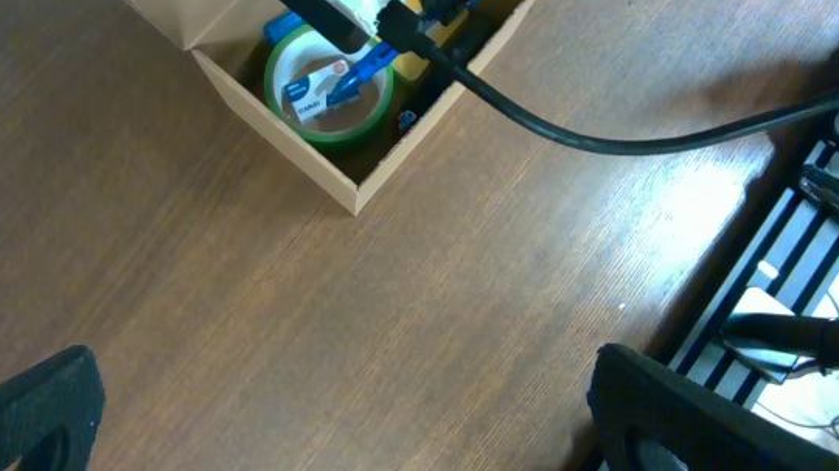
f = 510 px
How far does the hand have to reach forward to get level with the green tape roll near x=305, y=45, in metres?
About 0.305 metres.
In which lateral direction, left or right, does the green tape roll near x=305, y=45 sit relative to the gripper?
Left.
